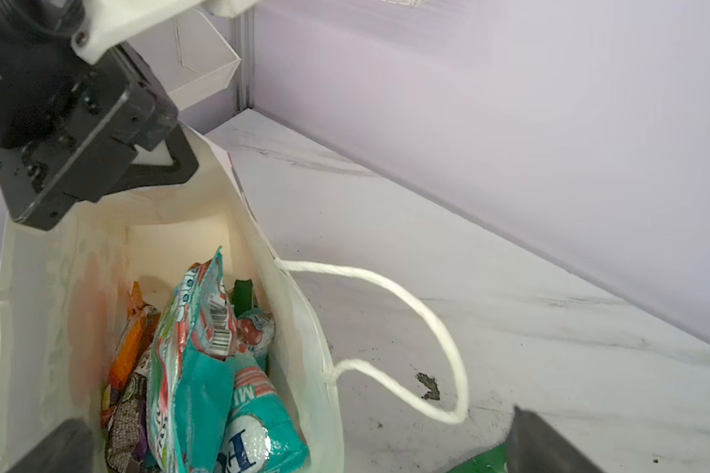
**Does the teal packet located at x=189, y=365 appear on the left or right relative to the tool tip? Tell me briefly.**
Confirmed: left.

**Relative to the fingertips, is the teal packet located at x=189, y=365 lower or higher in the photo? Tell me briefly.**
In the photo, the teal packet located at x=189, y=365 appears higher than the fingertips.

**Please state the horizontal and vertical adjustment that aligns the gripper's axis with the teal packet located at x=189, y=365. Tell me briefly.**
Shift 5.6 cm left and 9.9 cm down.

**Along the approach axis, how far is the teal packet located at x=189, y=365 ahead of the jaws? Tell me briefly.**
Approx. 10.8 cm.

